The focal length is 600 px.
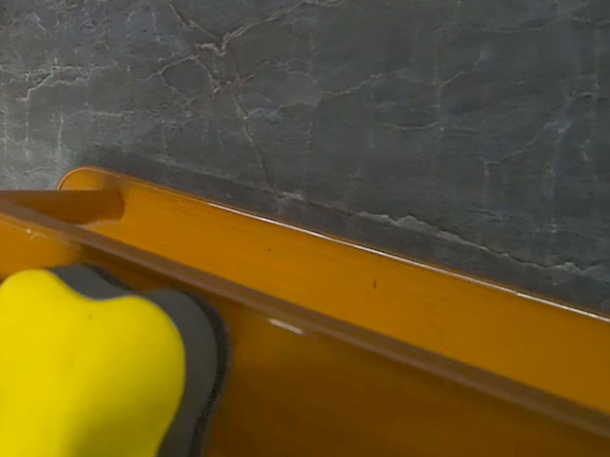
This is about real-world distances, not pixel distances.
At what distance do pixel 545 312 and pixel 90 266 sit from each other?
0.163m

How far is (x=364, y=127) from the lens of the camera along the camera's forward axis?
24.8cm

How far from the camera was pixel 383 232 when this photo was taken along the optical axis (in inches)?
9.79

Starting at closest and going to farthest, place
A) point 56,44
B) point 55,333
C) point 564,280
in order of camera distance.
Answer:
point 55,333
point 564,280
point 56,44

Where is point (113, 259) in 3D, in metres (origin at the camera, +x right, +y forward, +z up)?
(-0.037, 0.112, -0.006)

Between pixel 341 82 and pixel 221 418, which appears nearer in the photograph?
pixel 221 418

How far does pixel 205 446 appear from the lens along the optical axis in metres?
0.106

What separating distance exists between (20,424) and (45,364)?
1.1 centimetres

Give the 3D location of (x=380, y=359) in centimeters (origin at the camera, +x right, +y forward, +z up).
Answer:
(1.0, 10.4, -1.9)

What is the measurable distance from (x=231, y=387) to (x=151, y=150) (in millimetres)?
176

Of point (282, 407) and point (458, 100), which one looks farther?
point (458, 100)

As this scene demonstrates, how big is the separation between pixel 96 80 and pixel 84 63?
0.036ft

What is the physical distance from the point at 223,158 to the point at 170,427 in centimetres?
17.8

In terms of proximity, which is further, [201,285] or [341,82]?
[341,82]

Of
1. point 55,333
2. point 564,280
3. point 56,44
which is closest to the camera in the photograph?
point 55,333

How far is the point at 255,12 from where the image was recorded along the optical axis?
254 mm

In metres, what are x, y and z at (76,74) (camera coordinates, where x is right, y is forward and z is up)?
(-0.109, 0.272, 0.070)

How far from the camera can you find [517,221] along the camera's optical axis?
240 millimetres

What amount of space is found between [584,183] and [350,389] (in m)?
0.158

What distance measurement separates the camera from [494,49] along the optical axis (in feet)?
0.784

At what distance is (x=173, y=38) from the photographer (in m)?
0.262

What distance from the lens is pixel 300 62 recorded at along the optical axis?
25.2 cm

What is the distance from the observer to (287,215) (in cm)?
25.5
